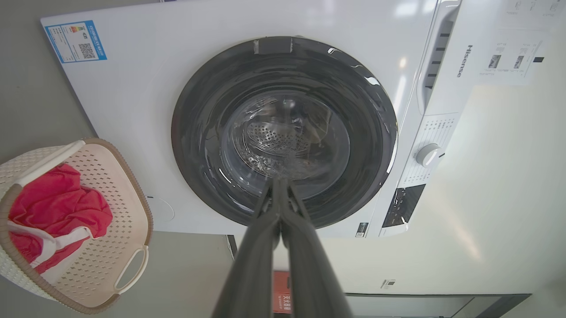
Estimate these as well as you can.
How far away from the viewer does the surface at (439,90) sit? The depth of the surface at (439,90) is 39.2 cm.
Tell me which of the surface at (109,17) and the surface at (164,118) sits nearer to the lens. Of the surface at (109,17) and the surface at (164,118), the one in front from the camera's view is the surface at (109,17).
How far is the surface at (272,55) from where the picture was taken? From the lens, the surface at (272,55) is about 34.4 cm away.
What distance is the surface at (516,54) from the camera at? Looking through the camera, the surface at (516,54) is about 35.1 cm away.
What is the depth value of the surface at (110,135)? Along the camera's viewing axis, the surface at (110,135) is 50.7 cm out.
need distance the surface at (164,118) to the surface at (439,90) Measured point to point, the surface at (164,118) and the surface at (439,90) are 55.5 cm apart.
